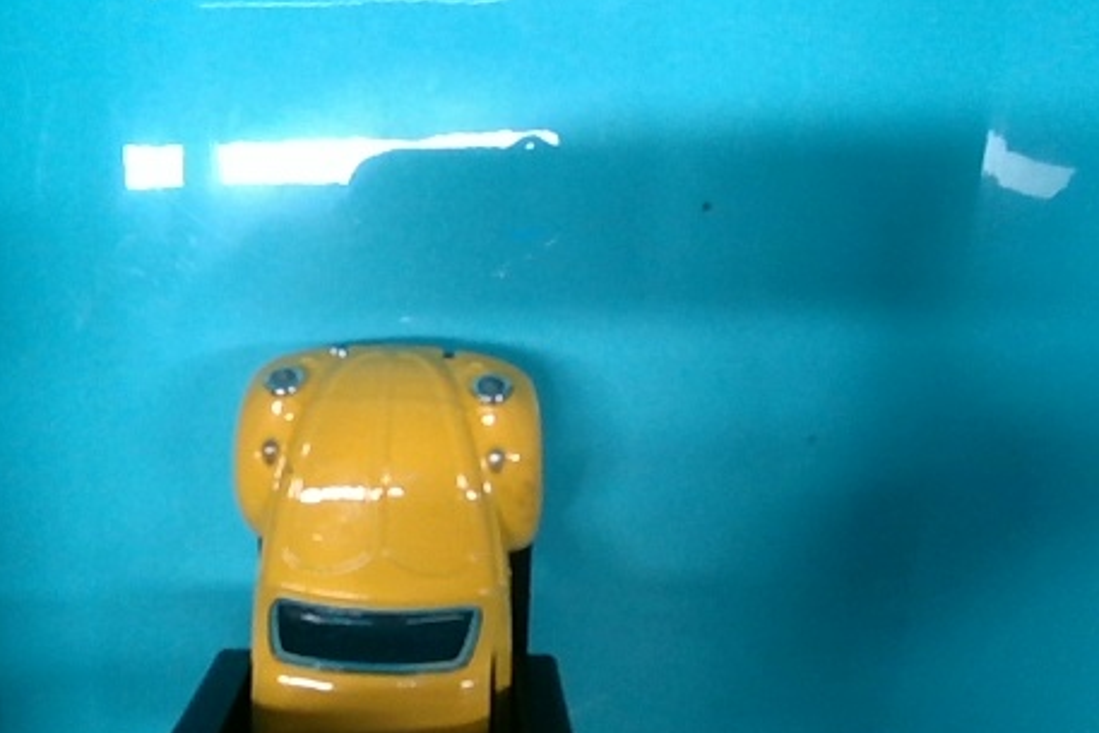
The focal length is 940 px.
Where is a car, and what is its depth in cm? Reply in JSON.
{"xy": [390, 460], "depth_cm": 13.4}
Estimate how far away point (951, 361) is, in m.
0.158
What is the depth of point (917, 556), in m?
0.167
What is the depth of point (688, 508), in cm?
16.8
